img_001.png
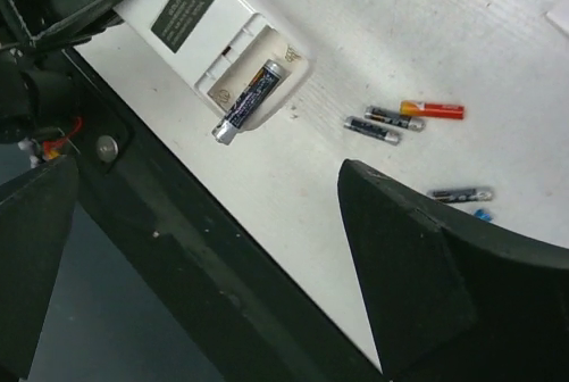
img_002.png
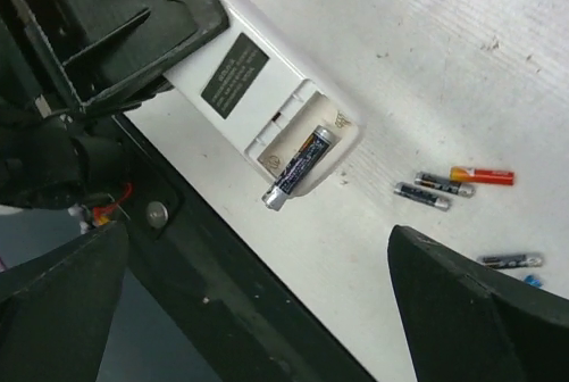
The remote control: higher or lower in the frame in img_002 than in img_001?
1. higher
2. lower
2.
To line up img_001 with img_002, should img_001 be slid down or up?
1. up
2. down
2.
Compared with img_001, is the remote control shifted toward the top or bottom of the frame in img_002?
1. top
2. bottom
2.
